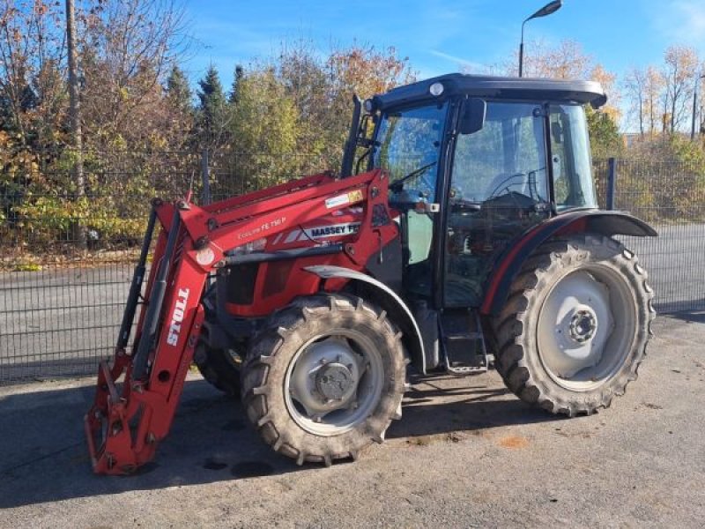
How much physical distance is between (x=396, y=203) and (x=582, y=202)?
5.07 ft

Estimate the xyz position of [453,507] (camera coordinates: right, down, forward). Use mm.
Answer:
(553, 1331, 3623)

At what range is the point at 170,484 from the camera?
3.93 meters

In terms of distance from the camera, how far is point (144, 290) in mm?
5324

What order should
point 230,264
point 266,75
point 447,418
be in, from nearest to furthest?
point 230,264 → point 447,418 → point 266,75

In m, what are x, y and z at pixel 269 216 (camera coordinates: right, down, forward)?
(-0.54, -0.31, 4.25)

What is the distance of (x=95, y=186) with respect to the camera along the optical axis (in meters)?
6.95

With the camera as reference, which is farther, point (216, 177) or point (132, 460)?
point (216, 177)

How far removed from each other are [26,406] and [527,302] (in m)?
4.00

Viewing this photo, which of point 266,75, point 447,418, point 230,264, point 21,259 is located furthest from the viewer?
point 266,75

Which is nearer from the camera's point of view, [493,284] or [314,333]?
[314,333]

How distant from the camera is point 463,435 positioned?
4.69m

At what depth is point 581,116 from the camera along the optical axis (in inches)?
207

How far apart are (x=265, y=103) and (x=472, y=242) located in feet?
47.5

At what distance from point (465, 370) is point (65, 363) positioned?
13.1 feet

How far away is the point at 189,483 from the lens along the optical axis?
3949mm

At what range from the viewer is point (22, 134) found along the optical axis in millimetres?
15344

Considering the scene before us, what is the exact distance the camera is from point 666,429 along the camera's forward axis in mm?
4746

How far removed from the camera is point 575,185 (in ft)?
17.3

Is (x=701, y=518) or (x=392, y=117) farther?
(x=392, y=117)

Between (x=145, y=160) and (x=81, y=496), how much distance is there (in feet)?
13.8

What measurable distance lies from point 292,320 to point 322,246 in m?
0.73

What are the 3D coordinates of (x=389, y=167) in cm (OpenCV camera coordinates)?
(29, -79, 533)
